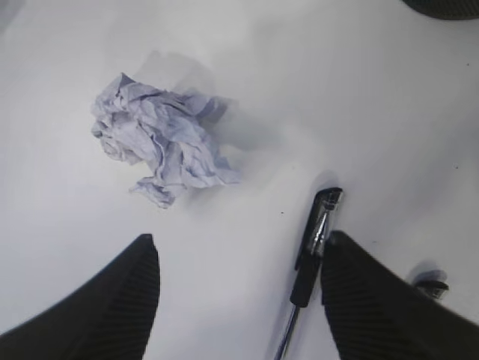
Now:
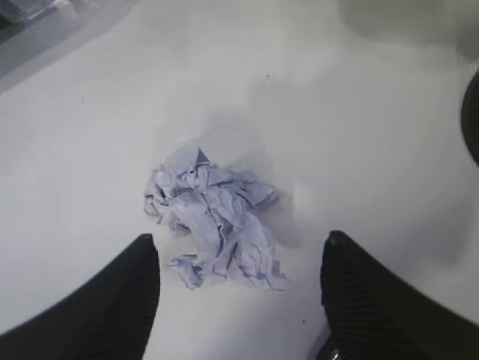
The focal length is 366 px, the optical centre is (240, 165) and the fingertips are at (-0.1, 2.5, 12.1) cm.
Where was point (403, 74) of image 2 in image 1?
out of view
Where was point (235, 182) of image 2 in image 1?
[163, 94]
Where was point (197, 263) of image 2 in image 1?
[158, 182]
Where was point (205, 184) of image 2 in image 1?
[127, 101]
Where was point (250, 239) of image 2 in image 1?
[183, 139]
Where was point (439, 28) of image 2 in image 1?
out of view
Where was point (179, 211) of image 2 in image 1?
[117, 135]
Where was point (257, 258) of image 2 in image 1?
[200, 157]
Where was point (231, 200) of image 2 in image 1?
[154, 108]
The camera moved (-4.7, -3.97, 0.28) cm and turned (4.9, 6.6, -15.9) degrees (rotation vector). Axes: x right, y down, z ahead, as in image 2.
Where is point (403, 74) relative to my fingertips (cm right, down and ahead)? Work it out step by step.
Same point in image 1: out of view, so can't triangulate
Estimated depth ≈ 21.0 cm
Right of the camera ≈ 9.2 cm
Down from the camera ≈ -5.2 cm
From the fingertips = (right, down, depth) - fingertips = (9.2, -5.2, 21.0) - (-0.1, 2.5, 12.1) = (9.3, -7.7, 8.9) cm
Between the fingers? no
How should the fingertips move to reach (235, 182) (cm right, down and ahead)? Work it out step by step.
Same point in image 1: (163, 94)
Lens distortion: small
With the camera's turn undone = (163, 94) rotated by (-4.9, -6.6, 15.9) degrees = (138, 100)
Shift in x = 138 - 235 = -97 px
Pixels from centre = 138 - 240 = -102 px
Depth = (focal length * move right - pixels from centre * move ahead) / shift = (366 * (-4.7) - (-102) * 0.28) / (-97) = (-1720.2 - (-28.56)) / (-97) = -1691.64 / (-97) = 17.4 cm
Right of the camera = (x - centre x) * depth / focal length = (235 - 240) * 17.4 / 366 = -0.2 cm
Down from the camera = (y - centre y) * depth / focal length = (182 - 165) * 17.4 / 366 = 0.8 cm
From the fingertips = (right, down, depth) - fingertips = (-0.2, 0.8, 17.4) - (-0.1, 2.5, 12.1) = (-0.1, -1.7, 5.3) cm
Between the fingers? no
